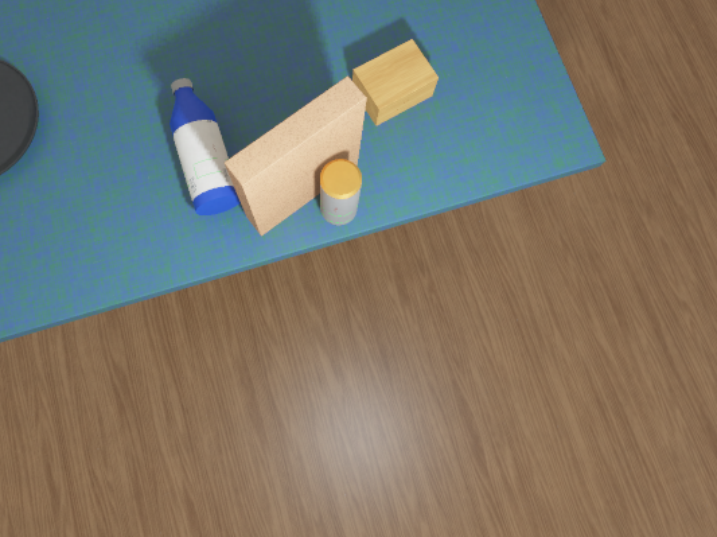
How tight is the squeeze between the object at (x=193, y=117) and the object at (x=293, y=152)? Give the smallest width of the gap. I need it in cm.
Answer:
1.8 centimetres
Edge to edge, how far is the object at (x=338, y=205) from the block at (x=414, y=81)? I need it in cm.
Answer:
11.4 centimetres
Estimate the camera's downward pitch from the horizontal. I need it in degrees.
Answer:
78 deg
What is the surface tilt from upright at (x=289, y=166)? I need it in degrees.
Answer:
0 deg
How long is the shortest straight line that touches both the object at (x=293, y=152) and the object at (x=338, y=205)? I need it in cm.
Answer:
0.8 centimetres
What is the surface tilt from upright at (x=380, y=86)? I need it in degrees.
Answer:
90 deg
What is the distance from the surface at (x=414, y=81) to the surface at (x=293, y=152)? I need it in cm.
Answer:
28.5 centimetres
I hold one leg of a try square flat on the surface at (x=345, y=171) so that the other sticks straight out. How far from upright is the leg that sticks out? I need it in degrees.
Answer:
1 deg
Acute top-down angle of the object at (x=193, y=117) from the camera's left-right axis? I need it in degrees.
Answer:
71 deg
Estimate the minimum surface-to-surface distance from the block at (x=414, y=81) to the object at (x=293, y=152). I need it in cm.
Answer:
6.2 centimetres
